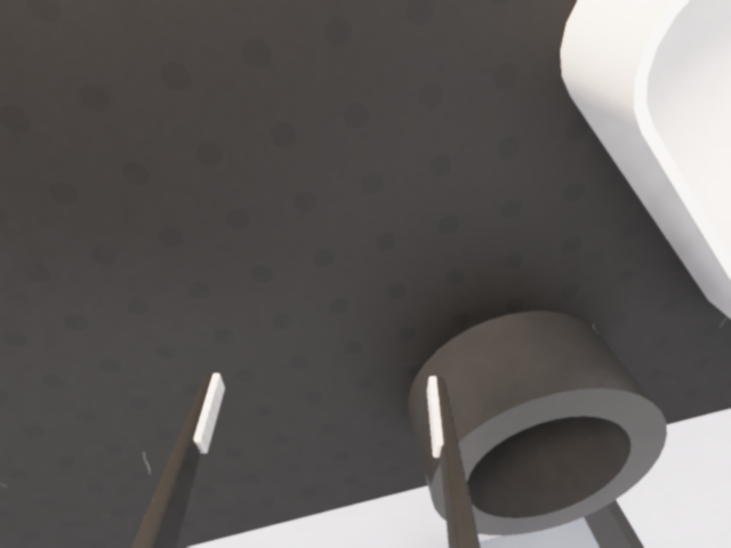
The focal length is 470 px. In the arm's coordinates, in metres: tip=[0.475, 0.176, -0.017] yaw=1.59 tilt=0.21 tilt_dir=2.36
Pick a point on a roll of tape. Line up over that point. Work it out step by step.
Roll of tape: pixel (523, 392)
Where the gripper would land: (313, 245)
Gap right in the image ~ 0.077 m
Gap up in the image ~ -0.047 m
Image right, in the arm's axes = (cos(yaw), sin(yaw)) = (cos(1.59), sin(1.59)) = (-0.019, 1.000)
Image up, in the arm's axes = (-sin(yaw), cos(yaw)) = (-1.000, -0.019)
Move = gap right * image right + gap up * image up = 0.077 * (-0.019, 1.000) + (-0.047) * (-1.000, -0.019) = (0.046, 0.078) m
Target = tip + move = (0.475, 0.176) + (0.046, 0.078) = (0.521, 0.254) m
Length of the move = sqrt(0.046**2 + 0.078**2) = 0.091 m
Already lined up (within 0.02 m)? 0.091 >= 0.02, so no
